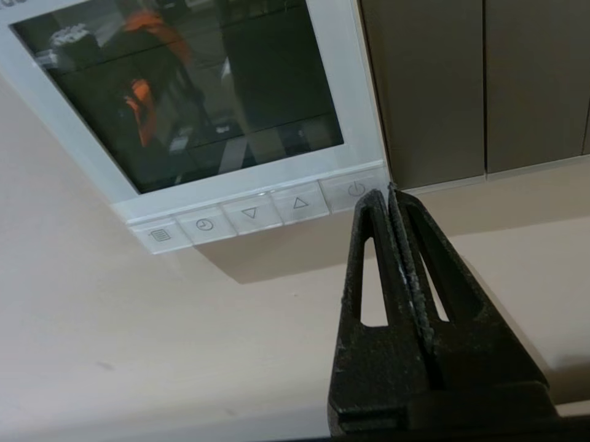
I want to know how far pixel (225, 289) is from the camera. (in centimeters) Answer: I'd say 18.0 centimeters.
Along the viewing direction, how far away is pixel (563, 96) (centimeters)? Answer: About 9.6 centimeters.
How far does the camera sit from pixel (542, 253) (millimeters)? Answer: 162 millimeters or so.
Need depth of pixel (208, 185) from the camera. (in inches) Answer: 4.7 inches from the camera.
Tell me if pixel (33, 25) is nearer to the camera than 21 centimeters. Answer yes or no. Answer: Yes.
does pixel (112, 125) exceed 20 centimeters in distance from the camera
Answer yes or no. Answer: No.
